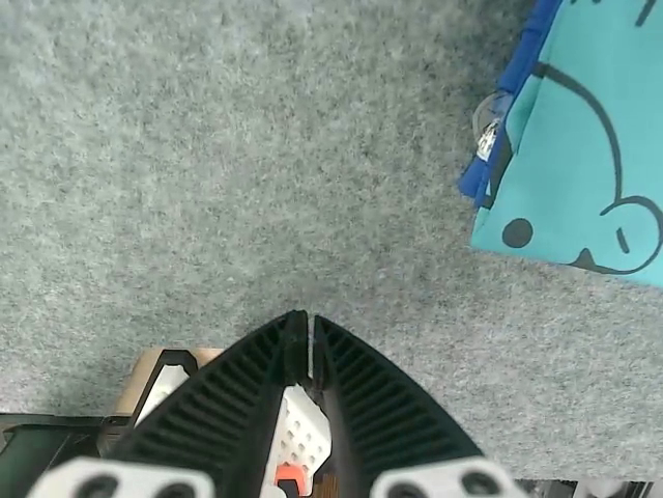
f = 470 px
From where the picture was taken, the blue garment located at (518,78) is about one hundred fifty-seven millimetres away.
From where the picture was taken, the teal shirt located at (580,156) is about one hundred forty-nine millimetres away.
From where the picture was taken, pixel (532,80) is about one hundred forty-seven millimetres away.
